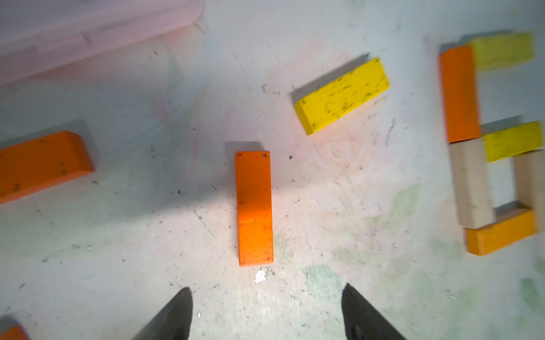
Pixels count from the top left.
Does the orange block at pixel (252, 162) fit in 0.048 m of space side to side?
Yep
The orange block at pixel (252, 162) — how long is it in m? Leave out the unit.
0.085
